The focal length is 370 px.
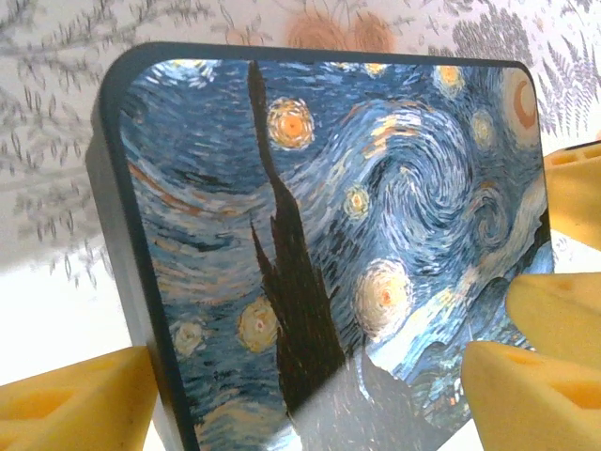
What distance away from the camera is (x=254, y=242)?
0.269 ft

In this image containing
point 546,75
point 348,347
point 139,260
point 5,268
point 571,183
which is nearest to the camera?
point 139,260

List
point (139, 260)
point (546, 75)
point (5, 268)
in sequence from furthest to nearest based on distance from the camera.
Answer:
point (546, 75)
point (5, 268)
point (139, 260)

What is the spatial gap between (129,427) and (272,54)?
8.9 cm

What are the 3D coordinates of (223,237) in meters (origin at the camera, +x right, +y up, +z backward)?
(-0.017, -0.002, -0.078)

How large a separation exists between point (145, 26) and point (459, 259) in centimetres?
15.3

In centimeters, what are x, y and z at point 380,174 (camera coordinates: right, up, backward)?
(2.2, 1.5, -10.4)

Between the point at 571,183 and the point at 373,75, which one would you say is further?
the point at 571,183

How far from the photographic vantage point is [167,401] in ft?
0.25

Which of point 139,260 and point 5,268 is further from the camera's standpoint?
point 5,268

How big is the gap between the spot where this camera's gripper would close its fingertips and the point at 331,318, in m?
0.01

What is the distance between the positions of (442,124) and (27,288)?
0.15 m

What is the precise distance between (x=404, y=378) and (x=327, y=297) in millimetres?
40

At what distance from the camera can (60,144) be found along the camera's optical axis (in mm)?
133

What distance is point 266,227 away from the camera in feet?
0.27

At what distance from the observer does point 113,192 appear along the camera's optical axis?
0.234 feet

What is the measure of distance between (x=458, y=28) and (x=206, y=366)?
282 millimetres

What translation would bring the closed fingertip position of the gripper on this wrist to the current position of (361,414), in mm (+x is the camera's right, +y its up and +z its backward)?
(14, -18, -7)

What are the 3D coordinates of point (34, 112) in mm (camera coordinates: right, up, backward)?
(-96, 41, -129)

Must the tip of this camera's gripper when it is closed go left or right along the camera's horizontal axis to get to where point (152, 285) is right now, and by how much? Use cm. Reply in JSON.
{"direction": "left", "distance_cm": 3.1}

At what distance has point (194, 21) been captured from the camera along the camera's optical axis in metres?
0.16

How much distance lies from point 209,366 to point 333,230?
1.71 inches

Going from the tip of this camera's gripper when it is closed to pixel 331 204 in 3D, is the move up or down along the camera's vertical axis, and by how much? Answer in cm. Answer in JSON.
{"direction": "up", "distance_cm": 4.0}

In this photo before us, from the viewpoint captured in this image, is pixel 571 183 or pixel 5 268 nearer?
pixel 5 268

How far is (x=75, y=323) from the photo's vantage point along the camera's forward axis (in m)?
0.14

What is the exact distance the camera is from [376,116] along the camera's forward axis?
0.10m

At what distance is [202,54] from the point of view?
2.92 inches
